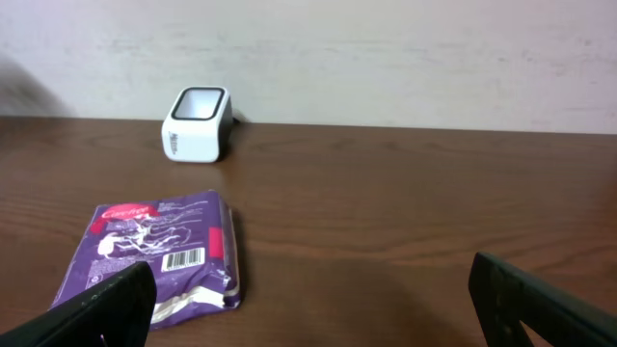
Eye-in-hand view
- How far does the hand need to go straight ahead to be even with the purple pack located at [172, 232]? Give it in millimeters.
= 149
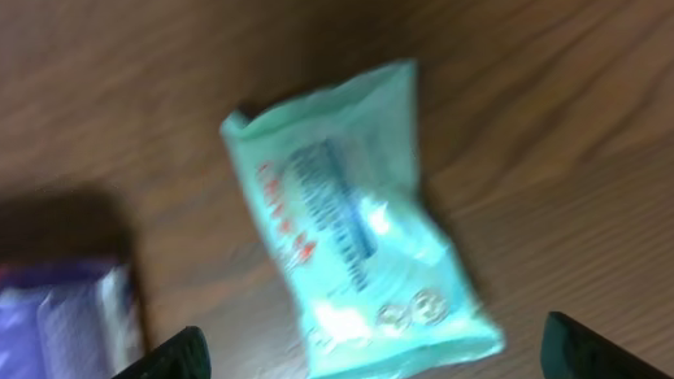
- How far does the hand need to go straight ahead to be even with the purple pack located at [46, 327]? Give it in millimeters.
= 41
